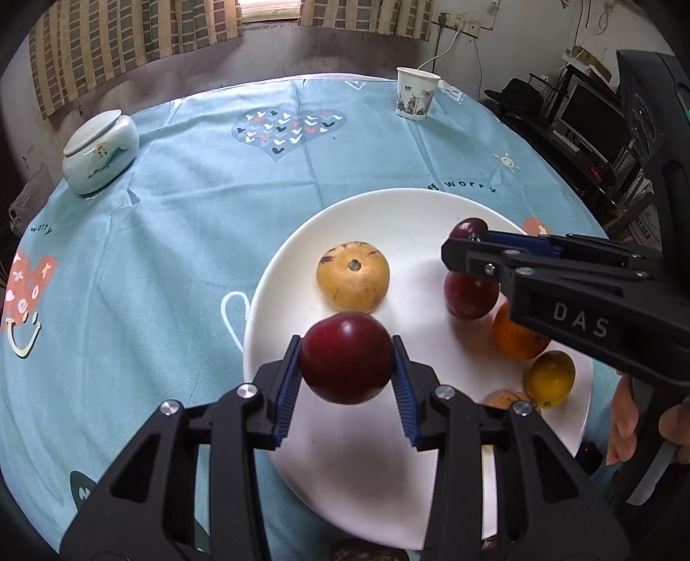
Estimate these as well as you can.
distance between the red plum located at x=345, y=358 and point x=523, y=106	1272 mm
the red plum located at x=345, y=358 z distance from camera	93 mm
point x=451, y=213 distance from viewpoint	212 mm
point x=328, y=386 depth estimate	94 mm
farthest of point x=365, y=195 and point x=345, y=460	point x=365, y=195
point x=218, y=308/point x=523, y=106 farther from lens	point x=523, y=106
